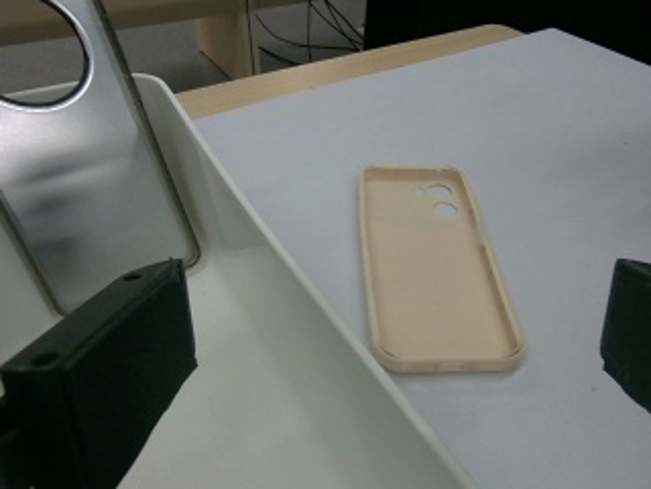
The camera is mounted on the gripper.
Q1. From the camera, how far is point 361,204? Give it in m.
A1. 0.312 m

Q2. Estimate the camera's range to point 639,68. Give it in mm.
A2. 513 mm

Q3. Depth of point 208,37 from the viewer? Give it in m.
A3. 1.976 m

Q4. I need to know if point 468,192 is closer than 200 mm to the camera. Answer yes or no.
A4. no

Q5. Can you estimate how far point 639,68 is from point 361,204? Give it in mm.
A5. 456 mm

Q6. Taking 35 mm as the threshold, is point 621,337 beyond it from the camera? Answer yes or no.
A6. yes

